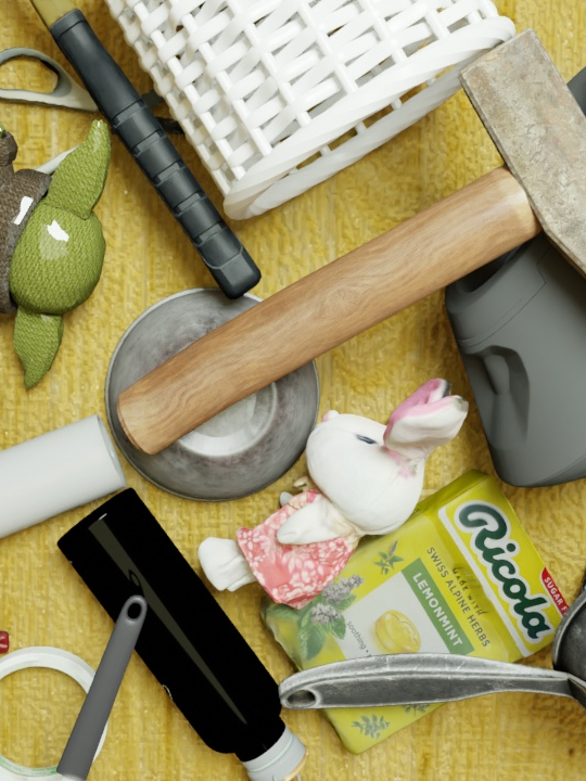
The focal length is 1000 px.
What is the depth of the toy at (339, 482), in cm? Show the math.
Opposite edges: (436, 379), (231, 591)
Real span ~ 18.3 cm
Span in the image = sqrt((436 - 231)**2 + (591 - 379)**2) = 295 px
Depth = focal length * real span / span in the image = 1000 * 18.3 / 295 = 62.0 cm
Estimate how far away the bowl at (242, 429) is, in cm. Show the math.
Opposite edges: (103, 392), (319, 392)
Real span ~ 13.9 cm
Span in the image = 319 - 103 = 216 px
Depth = focal length * real span / span in the image = 1000 * 13.9 / 216 = 64.4 cm
